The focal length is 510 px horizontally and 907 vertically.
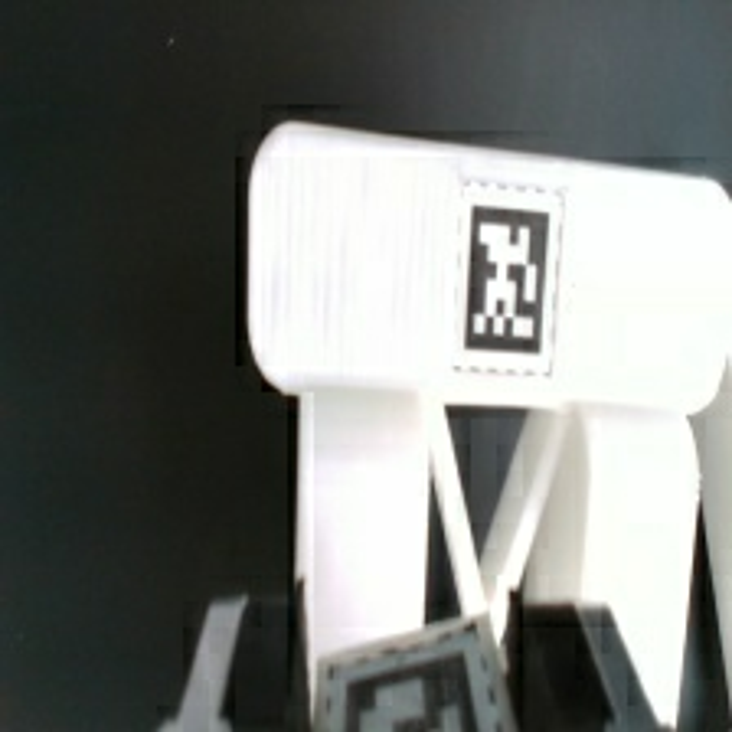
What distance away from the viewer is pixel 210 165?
0.198m

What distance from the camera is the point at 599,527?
132 millimetres

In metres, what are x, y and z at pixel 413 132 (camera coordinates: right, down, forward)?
(0.017, -0.051, 0.207)

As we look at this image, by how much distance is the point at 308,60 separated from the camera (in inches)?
7.80

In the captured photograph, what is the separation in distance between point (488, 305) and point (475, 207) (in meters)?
0.014

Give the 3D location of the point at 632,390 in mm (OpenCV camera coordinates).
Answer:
(68, 4, 135)

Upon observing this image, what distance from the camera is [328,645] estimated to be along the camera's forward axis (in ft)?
0.392

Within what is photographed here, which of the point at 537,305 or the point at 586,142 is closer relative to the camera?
the point at 537,305

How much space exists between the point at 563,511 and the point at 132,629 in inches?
6.78

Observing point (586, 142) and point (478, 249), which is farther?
point (586, 142)

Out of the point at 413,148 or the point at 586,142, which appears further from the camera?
the point at 586,142

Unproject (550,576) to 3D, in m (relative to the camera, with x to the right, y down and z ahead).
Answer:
(0.050, 0.034, 0.146)

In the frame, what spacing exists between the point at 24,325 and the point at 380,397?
151mm

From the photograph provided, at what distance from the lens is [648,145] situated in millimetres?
222

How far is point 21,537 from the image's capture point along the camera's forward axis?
7.99 inches

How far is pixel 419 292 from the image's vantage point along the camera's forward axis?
0.410 feet

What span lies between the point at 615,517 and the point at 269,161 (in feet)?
0.325

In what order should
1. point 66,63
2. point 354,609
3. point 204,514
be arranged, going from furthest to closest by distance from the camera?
point 204,514 → point 66,63 → point 354,609

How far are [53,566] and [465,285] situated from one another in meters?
0.178

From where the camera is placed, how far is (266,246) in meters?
0.119

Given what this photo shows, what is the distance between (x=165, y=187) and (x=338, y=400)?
0.111 meters

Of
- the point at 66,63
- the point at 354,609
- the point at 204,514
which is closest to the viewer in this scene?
the point at 354,609

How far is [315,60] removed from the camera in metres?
0.198
